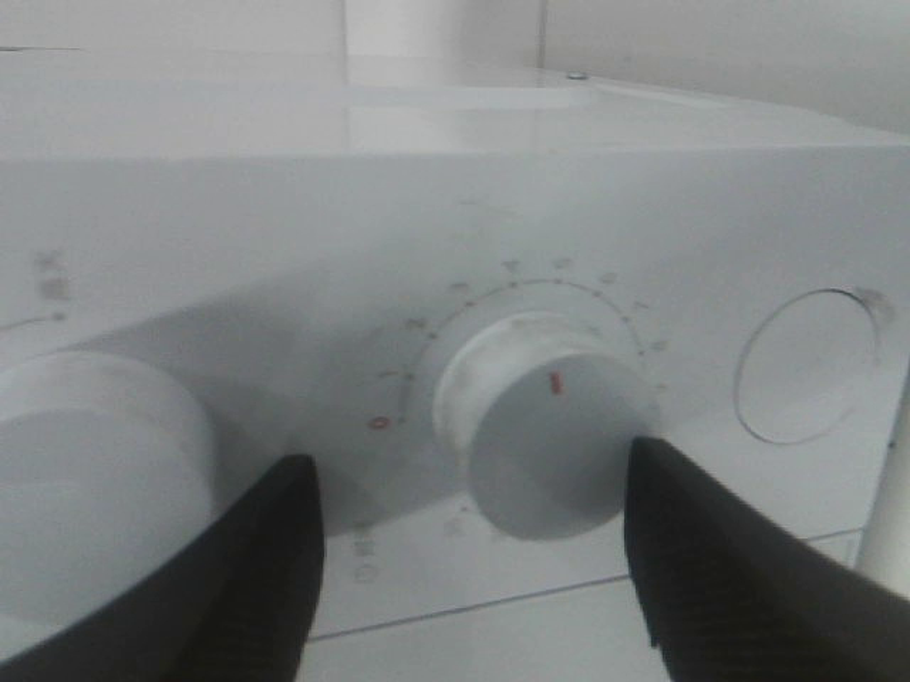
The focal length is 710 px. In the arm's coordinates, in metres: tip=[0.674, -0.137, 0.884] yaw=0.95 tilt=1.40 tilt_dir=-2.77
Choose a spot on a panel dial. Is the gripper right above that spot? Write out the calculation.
Panel dial: pixel (548, 442)
Spot straight below the gripper: (513, 500)
Offset right in the image ≈ 0.011 m
Offset up in the image ≈ 0.010 m
Image right, in the arm's axes = (cos(yaw), sin(yaw)) = (cos(0.95), sin(0.95)) = (0.582, 0.813)
Image up, in the arm's axes = (-sin(yaw), cos(yaw)) = (-0.813, 0.582)
Move = offset right × image right + offset up × image up = 0.011 × (0.582, 0.813) + 0.010 × (-0.813, 0.582) = (-0.002, 0.015) m
Target = tip + move = (0.674, -0.137) + (-0.002, 0.015) = (0.672, -0.122) m
Length of the move = √((-0.002)² + 0.015²) = 0.015 m
Lined up (within 0.02 m)? 0.015 < 0.02, so yes
